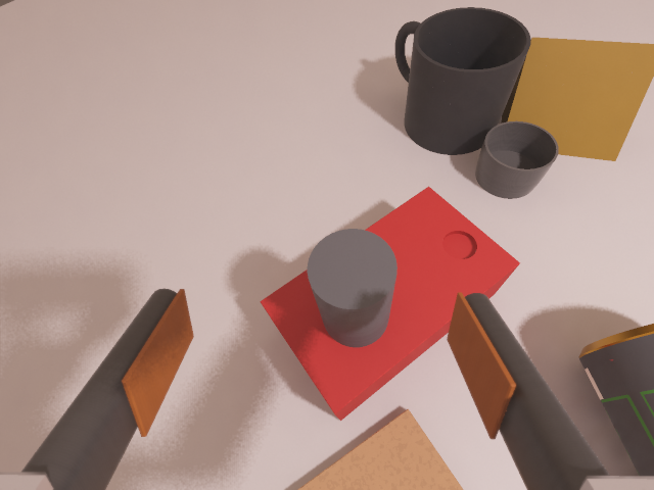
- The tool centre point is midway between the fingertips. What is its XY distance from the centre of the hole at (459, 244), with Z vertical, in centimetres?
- approximately 11.0 centimetres
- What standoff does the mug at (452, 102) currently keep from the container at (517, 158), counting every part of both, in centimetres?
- approximately 1.0 centimetres
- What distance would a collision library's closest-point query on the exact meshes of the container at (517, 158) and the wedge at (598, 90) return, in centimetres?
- approximately 0.8 centimetres
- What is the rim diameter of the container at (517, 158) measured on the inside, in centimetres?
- approximately 5.1 centimetres
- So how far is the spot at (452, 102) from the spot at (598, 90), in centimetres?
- approximately 12.4 centimetres
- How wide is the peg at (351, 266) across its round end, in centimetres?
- approximately 3.9 centimetres
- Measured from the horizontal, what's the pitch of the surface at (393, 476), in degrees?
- approximately 0 deg
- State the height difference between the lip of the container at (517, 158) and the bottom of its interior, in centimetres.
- approximately 3.0 centimetres
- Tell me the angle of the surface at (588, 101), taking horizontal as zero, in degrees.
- approximately 56 deg
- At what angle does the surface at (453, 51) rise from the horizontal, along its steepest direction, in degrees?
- approximately 90 deg
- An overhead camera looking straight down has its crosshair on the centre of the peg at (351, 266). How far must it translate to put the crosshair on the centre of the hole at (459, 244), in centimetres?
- approximately 8.1 centimetres
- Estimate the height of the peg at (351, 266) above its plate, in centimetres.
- approximately 6.3 centimetres
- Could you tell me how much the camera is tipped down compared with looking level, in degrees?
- approximately 60 deg
